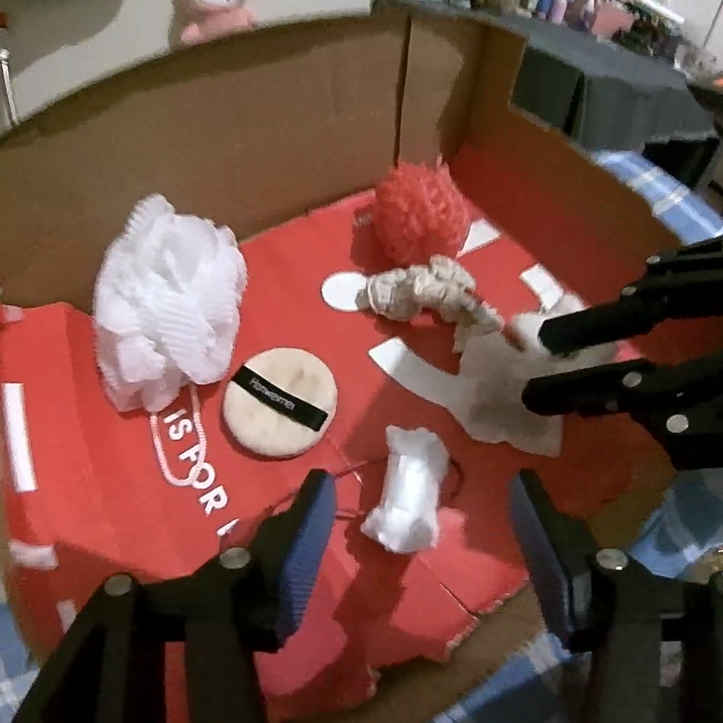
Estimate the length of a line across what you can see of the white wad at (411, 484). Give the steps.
Actual size: about 5.0 cm
Endpoints: (394, 553), (426, 429)
Apparent size = sqrt((426 - 394)^2 + (553 - 429)^2) = 128 px
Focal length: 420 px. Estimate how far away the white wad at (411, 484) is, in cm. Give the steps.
Depth = focal length * actual size / apparent size = 420 * 5.0 / 128 = 16.4 cm
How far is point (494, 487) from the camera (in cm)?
18.7
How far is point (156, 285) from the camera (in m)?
0.151
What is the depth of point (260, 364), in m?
0.190
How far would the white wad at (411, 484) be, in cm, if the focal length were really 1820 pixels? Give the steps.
Depth = focal length * actual size / apparent size = 1820 * 5.0 / 128 = 71.1 cm
